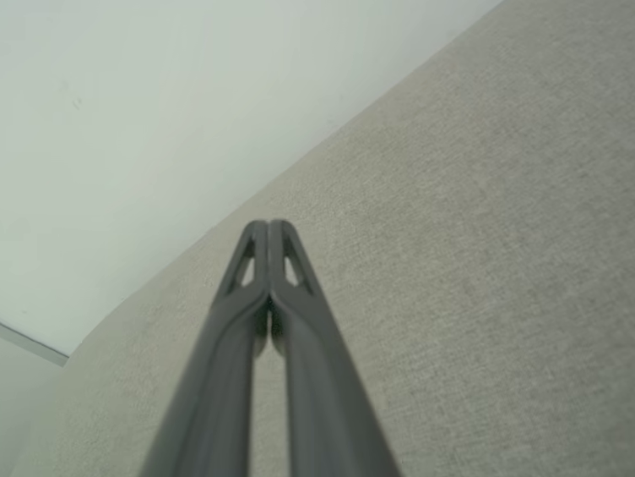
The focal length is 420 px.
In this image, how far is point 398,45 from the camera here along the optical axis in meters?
0.577

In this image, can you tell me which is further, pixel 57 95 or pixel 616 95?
pixel 57 95

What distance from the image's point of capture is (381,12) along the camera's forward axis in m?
0.547

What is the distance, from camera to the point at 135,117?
24.85 inches

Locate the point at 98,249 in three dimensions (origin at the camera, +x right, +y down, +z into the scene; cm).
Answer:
(-46.1, 2.5, 82.4)

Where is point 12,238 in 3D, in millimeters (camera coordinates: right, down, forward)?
(-651, 3, 806)

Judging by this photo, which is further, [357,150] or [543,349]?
[357,150]

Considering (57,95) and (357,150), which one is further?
(57,95)

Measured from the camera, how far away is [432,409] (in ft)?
0.689

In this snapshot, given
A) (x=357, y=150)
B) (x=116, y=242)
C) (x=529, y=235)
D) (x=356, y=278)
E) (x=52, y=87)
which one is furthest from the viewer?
(x=116, y=242)

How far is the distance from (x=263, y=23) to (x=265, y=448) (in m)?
0.519

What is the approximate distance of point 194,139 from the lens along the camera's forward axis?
66.0cm

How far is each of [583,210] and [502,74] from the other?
15.1 centimetres

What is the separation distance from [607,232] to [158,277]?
0.556m

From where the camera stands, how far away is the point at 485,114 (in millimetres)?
301

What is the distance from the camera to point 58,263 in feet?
2.798

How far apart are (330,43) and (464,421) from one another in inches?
20.43

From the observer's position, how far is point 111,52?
1.857ft

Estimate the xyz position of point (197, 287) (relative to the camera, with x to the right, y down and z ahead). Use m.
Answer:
(-0.137, 0.056, 0.463)

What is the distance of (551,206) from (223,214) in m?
0.616

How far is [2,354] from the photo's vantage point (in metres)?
1.027

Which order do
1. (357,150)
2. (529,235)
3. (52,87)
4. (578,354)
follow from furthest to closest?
1. (52,87)
2. (357,150)
3. (529,235)
4. (578,354)

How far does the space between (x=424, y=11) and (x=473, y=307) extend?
474 millimetres
